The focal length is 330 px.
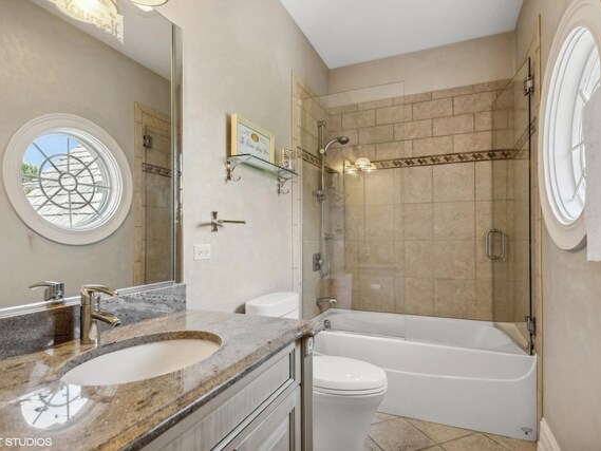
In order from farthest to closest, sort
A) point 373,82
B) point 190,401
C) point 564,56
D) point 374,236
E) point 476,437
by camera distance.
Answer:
point 373,82
point 374,236
point 476,437
point 564,56
point 190,401

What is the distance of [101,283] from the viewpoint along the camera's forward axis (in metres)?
1.15

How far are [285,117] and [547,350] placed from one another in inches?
88.3

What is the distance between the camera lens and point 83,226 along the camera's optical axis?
112 cm

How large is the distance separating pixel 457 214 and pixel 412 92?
123 centimetres

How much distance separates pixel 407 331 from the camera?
9.45 feet

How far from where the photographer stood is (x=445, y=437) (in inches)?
78.2

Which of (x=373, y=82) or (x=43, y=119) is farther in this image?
(x=373, y=82)

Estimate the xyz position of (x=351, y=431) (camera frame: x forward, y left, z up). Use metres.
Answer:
(1.71, -0.26, -1.06)

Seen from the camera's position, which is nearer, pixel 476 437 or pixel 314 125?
pixel 476 437

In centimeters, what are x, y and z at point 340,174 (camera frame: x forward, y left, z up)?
(289, -35, 44)

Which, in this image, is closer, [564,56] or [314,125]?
[564,56]

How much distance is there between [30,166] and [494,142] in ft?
10.4

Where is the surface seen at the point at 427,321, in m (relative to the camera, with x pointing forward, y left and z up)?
(2.98, -1.14, -0.86)

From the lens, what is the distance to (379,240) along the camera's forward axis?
2.81 meters

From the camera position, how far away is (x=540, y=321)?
1947mm

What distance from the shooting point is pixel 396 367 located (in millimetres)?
2319

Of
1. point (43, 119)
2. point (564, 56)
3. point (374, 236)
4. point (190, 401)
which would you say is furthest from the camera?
point (374, 236)

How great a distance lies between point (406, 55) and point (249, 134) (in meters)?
2.11

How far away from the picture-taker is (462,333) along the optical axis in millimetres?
2848

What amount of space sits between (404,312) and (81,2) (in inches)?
109

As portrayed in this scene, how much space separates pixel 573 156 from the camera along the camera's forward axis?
178 centimetres

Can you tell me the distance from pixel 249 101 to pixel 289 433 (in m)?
1.79
